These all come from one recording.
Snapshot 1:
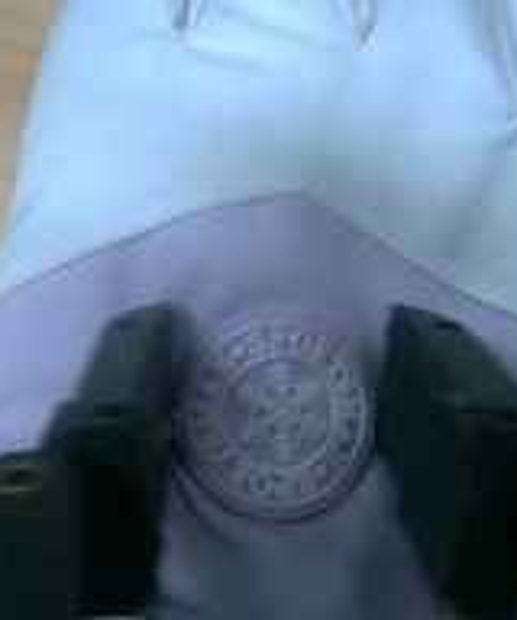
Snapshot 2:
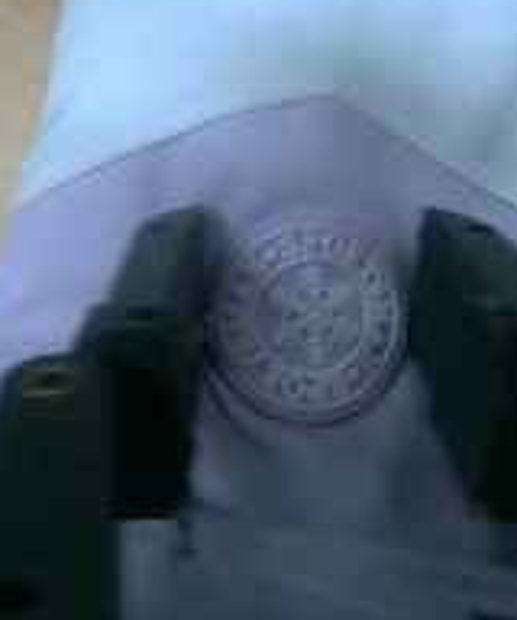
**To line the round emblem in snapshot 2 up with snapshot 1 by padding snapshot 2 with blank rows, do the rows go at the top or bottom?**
Top.

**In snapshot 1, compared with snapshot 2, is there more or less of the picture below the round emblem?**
Less.

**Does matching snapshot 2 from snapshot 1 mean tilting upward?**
No.

